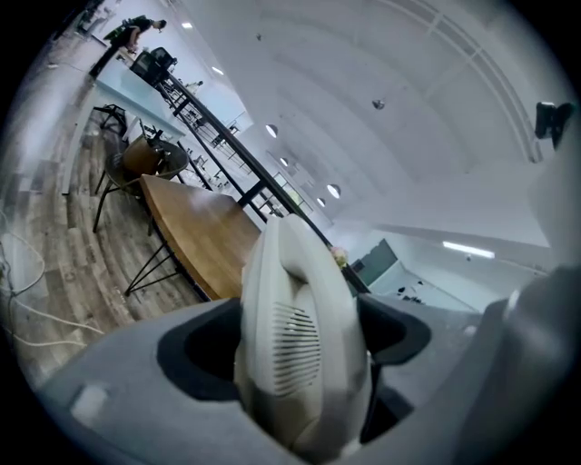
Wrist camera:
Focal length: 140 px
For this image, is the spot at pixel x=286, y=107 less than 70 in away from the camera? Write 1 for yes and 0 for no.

0

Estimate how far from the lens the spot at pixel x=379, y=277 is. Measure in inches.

Around 165.5 in.

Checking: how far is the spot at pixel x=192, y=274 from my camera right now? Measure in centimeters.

I'd say 35.5 cm.

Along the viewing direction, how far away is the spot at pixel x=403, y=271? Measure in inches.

163.8 in, roughly.

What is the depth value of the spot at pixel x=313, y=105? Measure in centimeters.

It's 380.4 cm away.

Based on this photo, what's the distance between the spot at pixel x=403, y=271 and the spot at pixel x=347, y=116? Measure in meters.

Looks like 5.577 m.

